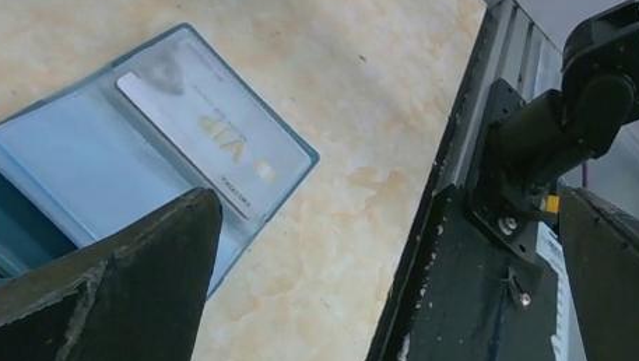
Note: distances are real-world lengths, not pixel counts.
> distance the spot at [469, 171] and the spot at [635, 193]
No need to be exact.
~32 cm
> Work out how far the spot at [372, 242] is from the spot at [473, 242]. No need to be exact.
~9 cm
> The spot at [372, 242] or the spot at [473, 242], farther from camera?
the spot at [473, 242]
> What's the camera's distance to the spot at [469, 154]? No need to be exact.
~46 cm
> How distant is the spot at [547, 354] from the spot at [320, 237]? No need to be exact.
~18 cm
> camera-to-spot at [547, 354] minus camera-to-spot at [320, 237]? No need to be exact.
~7 cm
> Depth to the spot at [635, 193], please. No need to be exact.
~65 cm
